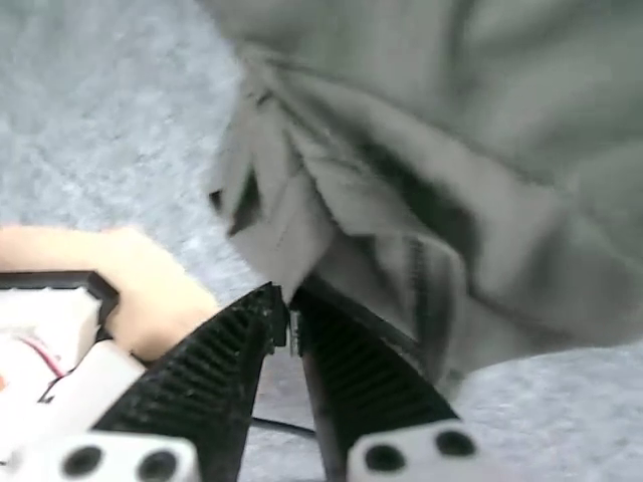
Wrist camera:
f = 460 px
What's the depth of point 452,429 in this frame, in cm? Maybe 7.8cm.
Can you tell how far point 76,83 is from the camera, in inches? 5.4in, roughly.
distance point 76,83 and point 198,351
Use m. Somewhere around 0.091m.
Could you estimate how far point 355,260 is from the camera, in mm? Close to 141mm.
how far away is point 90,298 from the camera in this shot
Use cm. It's 17.8cm away.
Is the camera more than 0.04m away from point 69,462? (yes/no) yes
